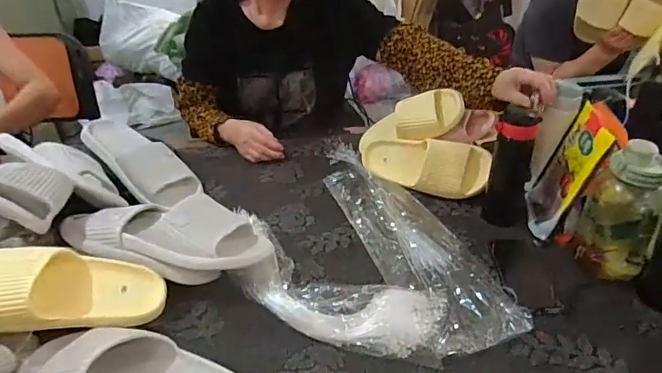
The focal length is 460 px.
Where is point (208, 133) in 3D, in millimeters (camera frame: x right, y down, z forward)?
(-280, -123, 1103)

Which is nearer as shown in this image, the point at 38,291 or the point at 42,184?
the point at 38,291

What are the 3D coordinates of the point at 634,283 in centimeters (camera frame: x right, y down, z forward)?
(47.0, 15.1, 67.7)

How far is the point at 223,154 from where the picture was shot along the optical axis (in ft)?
3.45

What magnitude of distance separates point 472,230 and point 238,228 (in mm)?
400

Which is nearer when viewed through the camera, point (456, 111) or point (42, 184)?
point (42, 184)

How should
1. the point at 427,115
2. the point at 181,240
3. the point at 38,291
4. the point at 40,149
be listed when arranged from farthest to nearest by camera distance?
the point at 427,115, the point at 40,149, the point at 181,240, the point at 38,291

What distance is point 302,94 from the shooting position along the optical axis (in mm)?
1174

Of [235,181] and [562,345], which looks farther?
[235,181]

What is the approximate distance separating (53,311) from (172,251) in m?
0.15

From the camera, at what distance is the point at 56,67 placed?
5.136 ft

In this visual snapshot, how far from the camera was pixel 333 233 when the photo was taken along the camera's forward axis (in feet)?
2.67

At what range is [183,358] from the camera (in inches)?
22.64

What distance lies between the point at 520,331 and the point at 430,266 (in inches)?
6.82

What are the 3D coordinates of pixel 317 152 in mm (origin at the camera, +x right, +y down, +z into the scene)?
(-29, -79, 1080)

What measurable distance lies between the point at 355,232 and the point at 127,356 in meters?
0.39

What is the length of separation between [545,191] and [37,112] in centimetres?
117.9

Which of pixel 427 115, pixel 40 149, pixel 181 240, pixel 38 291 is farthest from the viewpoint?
pixel 427 115

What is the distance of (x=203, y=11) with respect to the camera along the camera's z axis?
1.08 meters

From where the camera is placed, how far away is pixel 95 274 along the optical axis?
0.65 m

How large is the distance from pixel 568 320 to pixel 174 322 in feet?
1.80

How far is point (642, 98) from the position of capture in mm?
842

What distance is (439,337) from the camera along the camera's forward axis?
59.0cm
